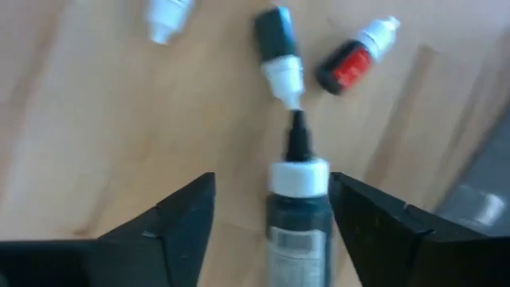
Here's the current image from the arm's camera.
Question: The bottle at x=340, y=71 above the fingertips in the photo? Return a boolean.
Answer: True

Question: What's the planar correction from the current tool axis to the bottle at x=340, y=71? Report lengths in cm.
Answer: right: 3, then up: 4

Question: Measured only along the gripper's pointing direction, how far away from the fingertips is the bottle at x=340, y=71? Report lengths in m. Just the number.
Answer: 0.03

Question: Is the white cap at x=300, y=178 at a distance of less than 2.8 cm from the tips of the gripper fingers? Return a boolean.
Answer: True

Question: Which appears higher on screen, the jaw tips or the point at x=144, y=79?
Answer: The point at x=144, y=79

